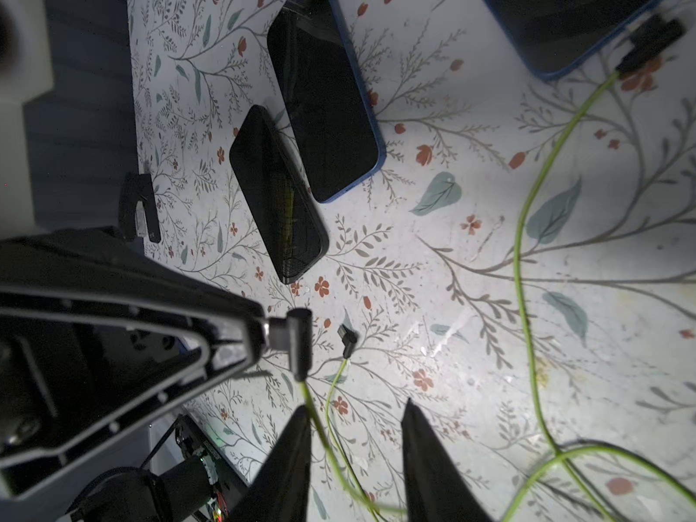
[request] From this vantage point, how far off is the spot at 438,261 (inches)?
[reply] Around 7.0 inches.
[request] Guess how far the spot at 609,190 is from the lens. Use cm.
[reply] Around 12.3 centimeters.
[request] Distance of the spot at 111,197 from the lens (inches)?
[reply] Around 21.1 inches.
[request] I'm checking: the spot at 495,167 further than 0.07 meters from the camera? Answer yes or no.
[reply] Yes.
